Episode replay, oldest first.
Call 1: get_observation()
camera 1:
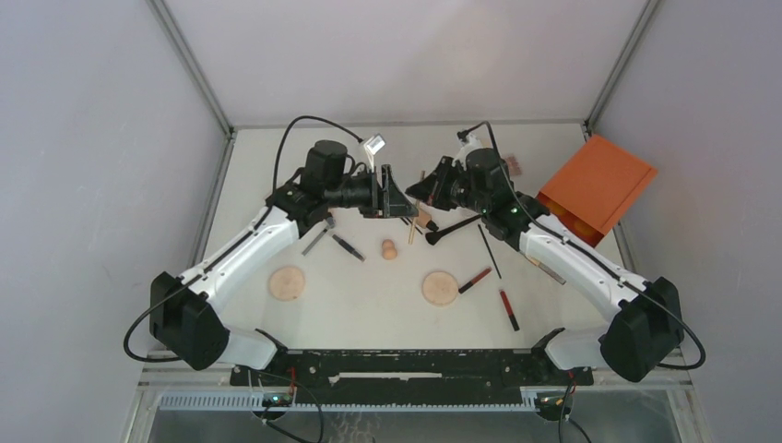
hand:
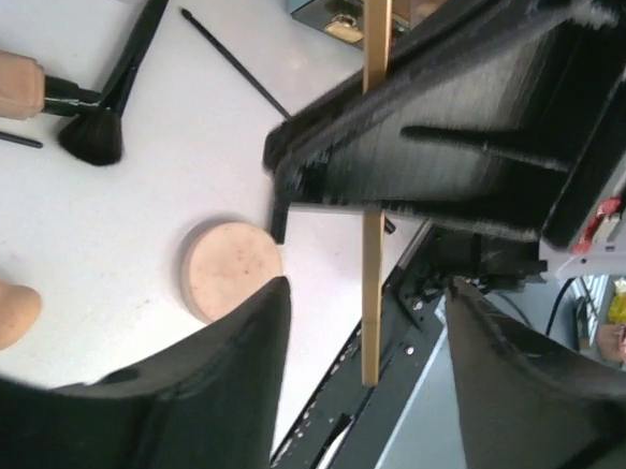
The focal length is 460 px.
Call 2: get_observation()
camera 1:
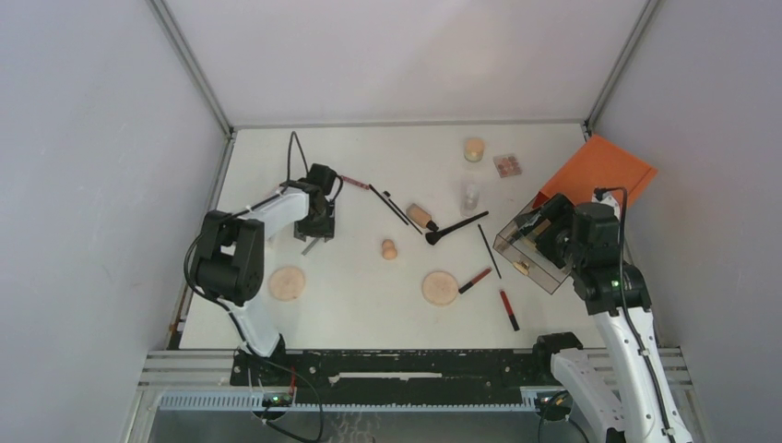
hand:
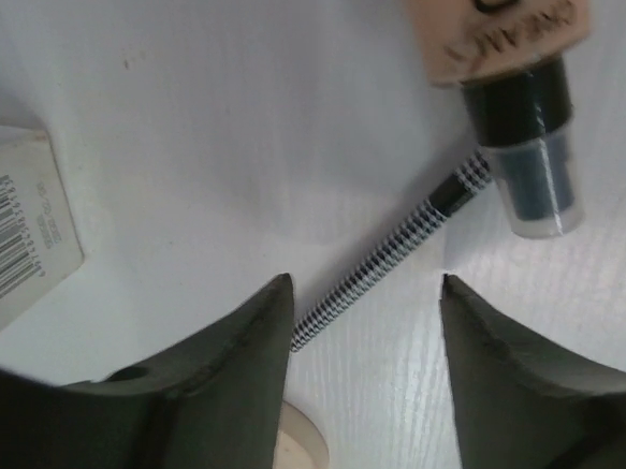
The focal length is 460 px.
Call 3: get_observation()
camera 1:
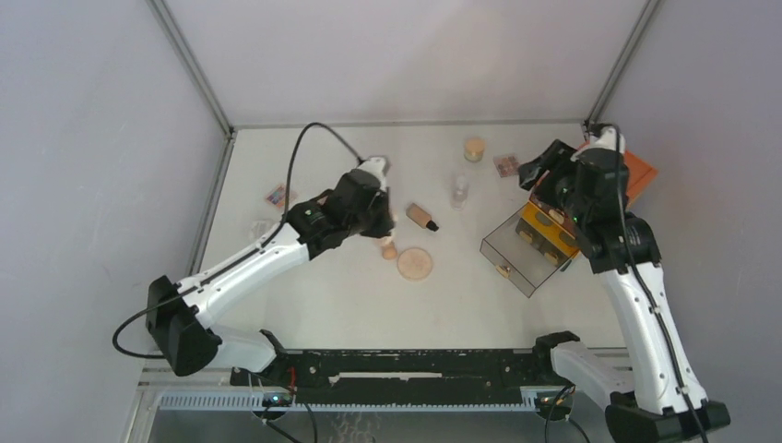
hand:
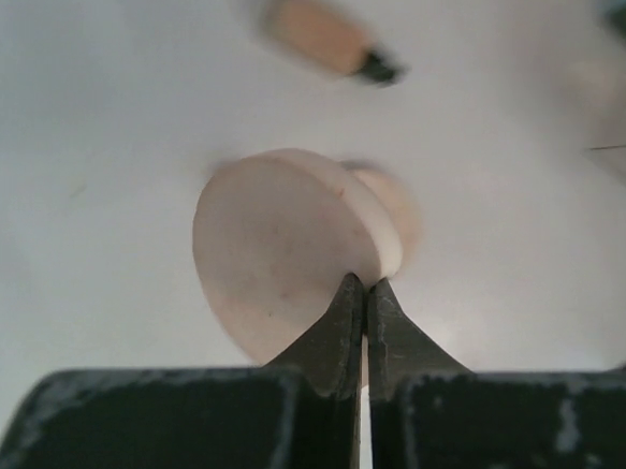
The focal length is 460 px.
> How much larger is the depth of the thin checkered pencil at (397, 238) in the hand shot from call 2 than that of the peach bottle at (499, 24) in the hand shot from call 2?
0.066 metres
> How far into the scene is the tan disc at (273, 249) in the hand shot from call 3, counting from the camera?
0.151 metres
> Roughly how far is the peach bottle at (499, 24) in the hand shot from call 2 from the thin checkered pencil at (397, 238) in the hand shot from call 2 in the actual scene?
0.077 metres
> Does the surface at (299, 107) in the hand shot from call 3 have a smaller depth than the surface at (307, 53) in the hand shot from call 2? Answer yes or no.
No
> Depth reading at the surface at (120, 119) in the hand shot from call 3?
0.316 metres
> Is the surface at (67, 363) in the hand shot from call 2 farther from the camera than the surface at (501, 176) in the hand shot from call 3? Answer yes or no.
No
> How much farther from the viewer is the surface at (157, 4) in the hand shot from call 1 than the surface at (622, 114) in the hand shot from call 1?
0.260 metres
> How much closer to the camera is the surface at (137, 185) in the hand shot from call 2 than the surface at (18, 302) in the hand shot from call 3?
0.142 metres
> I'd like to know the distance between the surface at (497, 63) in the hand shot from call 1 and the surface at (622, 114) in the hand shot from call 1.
0.035 metres
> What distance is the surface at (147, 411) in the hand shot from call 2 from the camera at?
0.053 metres
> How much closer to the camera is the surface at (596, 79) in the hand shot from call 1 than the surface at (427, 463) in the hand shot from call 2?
0.099 metres
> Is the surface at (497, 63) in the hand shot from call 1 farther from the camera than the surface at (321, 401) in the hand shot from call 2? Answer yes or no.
No
